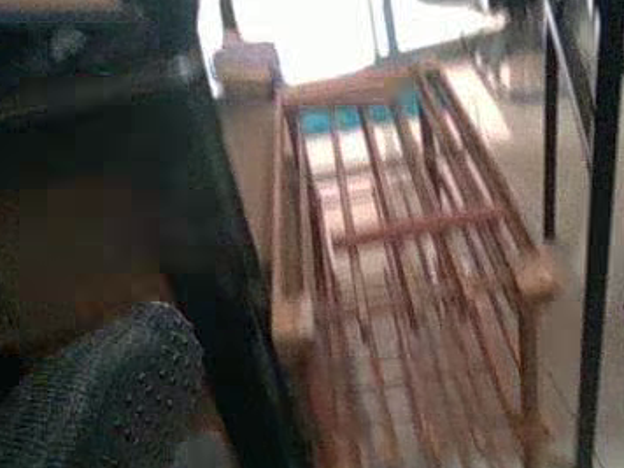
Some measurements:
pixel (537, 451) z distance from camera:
67 centimetres
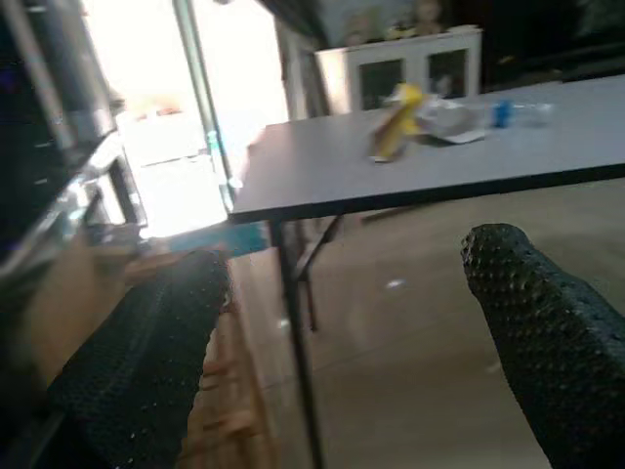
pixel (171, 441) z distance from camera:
7 centimetres
